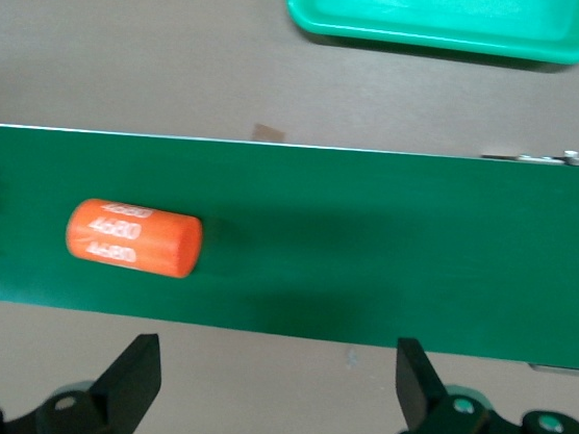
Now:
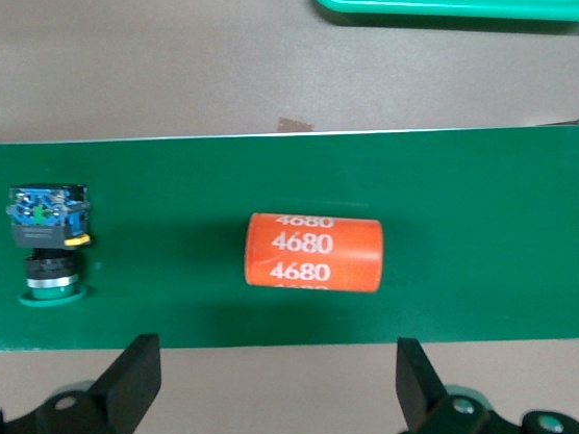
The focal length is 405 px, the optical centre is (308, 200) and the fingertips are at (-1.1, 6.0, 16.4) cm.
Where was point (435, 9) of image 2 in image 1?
[408, 38]
